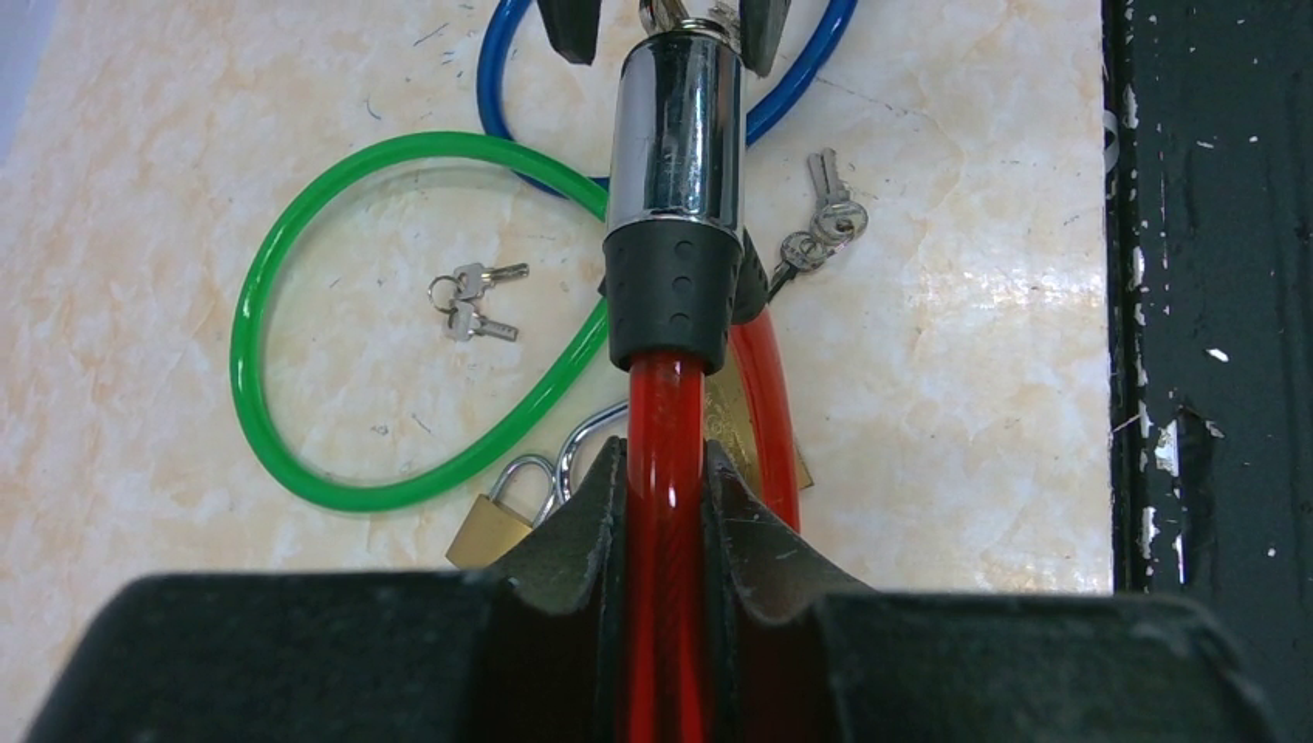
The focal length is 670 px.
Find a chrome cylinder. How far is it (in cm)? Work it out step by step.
Pixel: (677, 150)
Edge pixels: (616, 128), (744, 139)
Apparent size = sqrt((744 - 616)^2 + (139 - 128)^2) = 128 px
Actual size: about 2.3 cm
Depth = focal length * actual size / apparent size = 670 * 2.3 / 128 = 12.0 cm
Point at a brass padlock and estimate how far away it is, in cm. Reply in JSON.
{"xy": [494, 527], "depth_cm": 28.3}
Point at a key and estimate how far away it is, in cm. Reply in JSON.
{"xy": [476, 277], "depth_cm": 32.8}
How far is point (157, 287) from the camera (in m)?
0.406
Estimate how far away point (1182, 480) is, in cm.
22.0
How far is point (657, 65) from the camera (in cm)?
11.7
